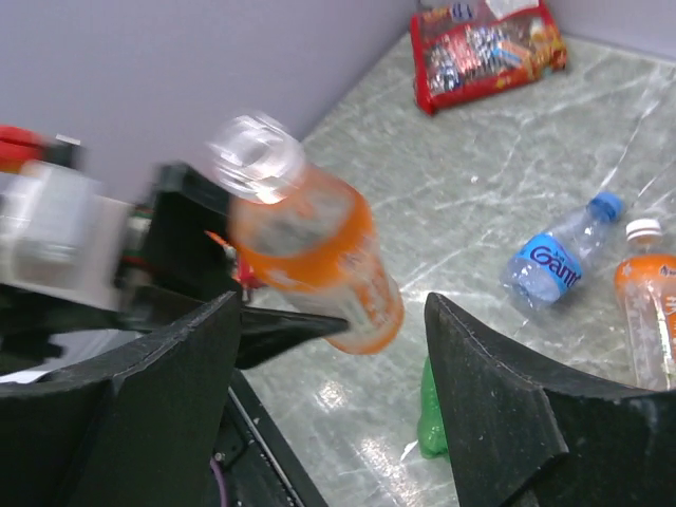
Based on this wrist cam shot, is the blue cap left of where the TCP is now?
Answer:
No.
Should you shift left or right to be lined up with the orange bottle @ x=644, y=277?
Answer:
Right.
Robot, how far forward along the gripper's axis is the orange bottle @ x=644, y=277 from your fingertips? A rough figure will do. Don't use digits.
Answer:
Fifteen centimetres.
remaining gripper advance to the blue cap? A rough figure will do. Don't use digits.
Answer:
Twenty-six centimetres.
